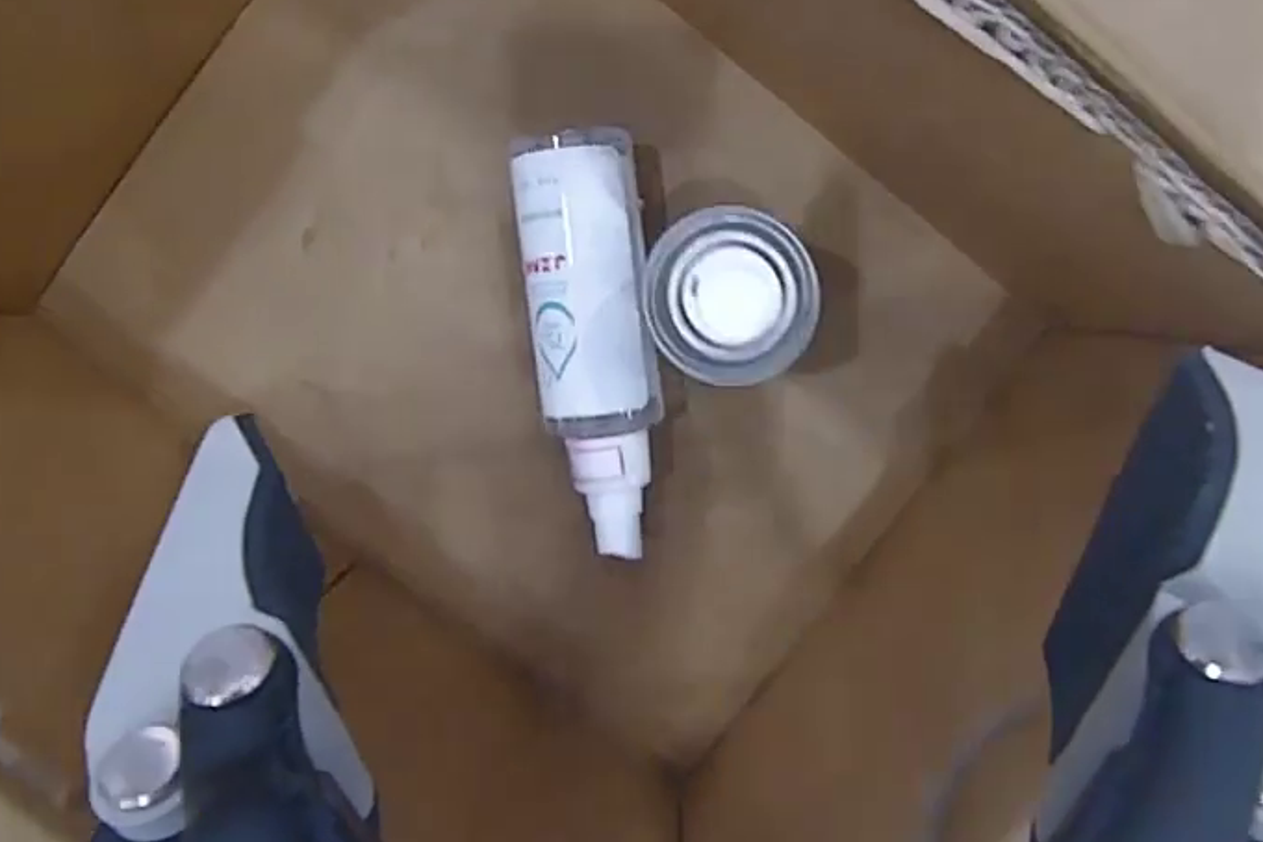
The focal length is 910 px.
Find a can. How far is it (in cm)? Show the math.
Pixel: (727, 282)
Edge pixels: (732, 206), (732, 384)
Size in pixels = 384 − 206 = 178 px
Physical size ≈ 4.2 cm
Distance from the camera = focal length × physical size / size in pixels = 910 × 4.2 / 178 = 21.5 cm
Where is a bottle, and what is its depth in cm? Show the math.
Pixel: (579, 201)
Edge pixels: (568, 130), (618, 557)
Size in pixels = √((618 − 568)² + (557 − 130)²) = 430 px
Physical size ≈ 13.7 cm
Distance from the camera = focal length × physical size / size in pixels = 910 × 13.7 / 430 = 29.0 cm
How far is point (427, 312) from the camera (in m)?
0.309
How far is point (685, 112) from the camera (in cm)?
30.8
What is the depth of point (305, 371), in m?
0.308
